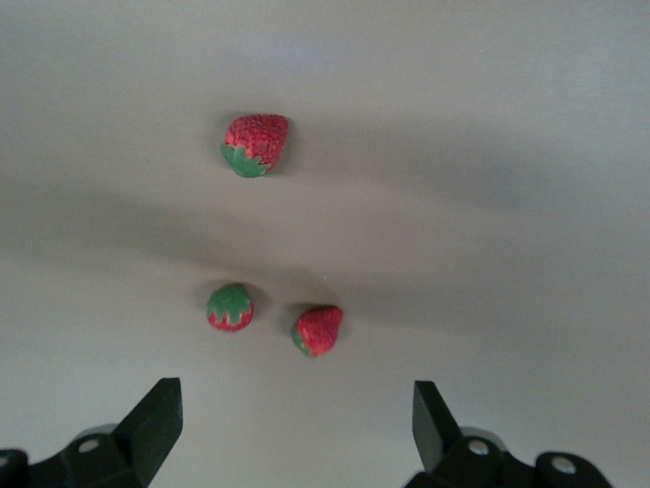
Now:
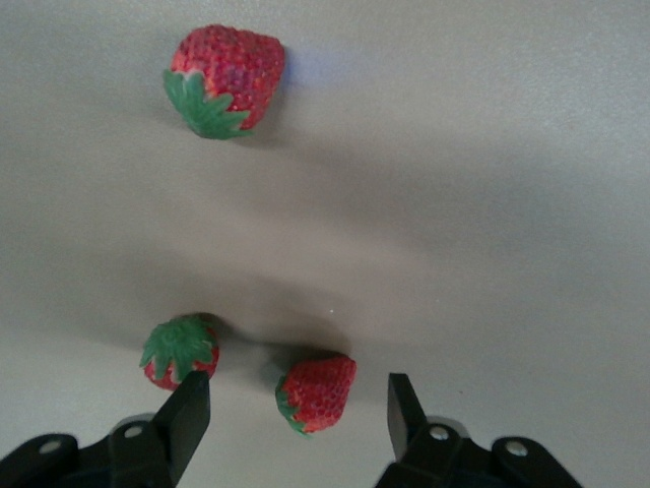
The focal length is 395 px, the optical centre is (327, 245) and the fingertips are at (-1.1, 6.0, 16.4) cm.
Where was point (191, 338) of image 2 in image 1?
[236, 298]
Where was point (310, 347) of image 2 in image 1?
[312, 300]
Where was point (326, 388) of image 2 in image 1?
[323, 327]
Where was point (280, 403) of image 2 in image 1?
[294, 337]
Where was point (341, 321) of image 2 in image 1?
[332, 283]
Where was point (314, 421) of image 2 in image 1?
[316, 348]
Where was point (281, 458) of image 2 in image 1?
[296, 375]
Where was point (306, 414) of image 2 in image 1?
[311, 344]
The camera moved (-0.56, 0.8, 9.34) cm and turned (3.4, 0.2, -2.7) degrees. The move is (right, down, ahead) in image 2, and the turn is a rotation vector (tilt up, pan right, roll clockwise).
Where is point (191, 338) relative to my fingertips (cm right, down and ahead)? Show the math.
Same point in image 1: (236, 298)
Lens distortion: small
With the camera's turn undone = (236, 298) rotated by (-3.4, -0.2, 2.7) degrees = (231, 318)
Parallax in x = 231 - 191 = 40 px
Pixels from centre = 231 - 327 = -96 px
Depth = (focal length * move right - pixels from centre * move ahead) / parallax = (395 * (-0.56) - (-96) * 9.34) / 40 = (-221.2 - (-896.64)) / 40 = 675.44 / 40 = 16.9 cm
Right of the camera = (x - centre x) * depth / focal length = (191 - 327) * 16.9 / 395 = -5.8 cm
Down from the camera = (y - centre y) * depth / focal length = (338 - 245) * 16.9 / 395 = 4.0 cm
Offset = (right, down, depth) - fingertips = (-5.8, 4.0, 16.9) - (-1.1, 6.0, 16.4) = (-4.7, -2.0, 0.5) cm
If I closed now, would that point be between the fingertips? no
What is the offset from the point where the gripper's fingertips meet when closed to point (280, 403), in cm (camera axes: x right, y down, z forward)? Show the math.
Same point in image 1: (294, 337)
Lens distortion: small
With the camera's turn undone = (294, 337) rotated by (-3.4, -0.2, 2.7) degrees = (287, 360)
Parallax in y = 360 - 403 = -43 px
Pixels from centre = 360 - 245 = 115 px
Depth = (focal length * move down - pixels from centre * move ahead) / parallax = (395 * 0.8 - 115 * 9.34) / (-43) = (316 - 1074.1) / (-43) = -758.1 / (-43) = 17.6 cm
Right of the camera = (x - centre x) * depth / focal length = (280 - 327) * 17.6 / 395 = -2.1 cm
Down from the camera = (y - centre y) * depth / focal length = (403 - 245) * 17.6 / 395 = 7.0 cm
Offset = (right, down, depth) - fingertips = (-2.1, 7.0, 17.6) - (-1.1, 6.0, 16.4) = (-1.0, 1.0, 1.2) cm
If I closed now, would that point be between the fingertips? maybe
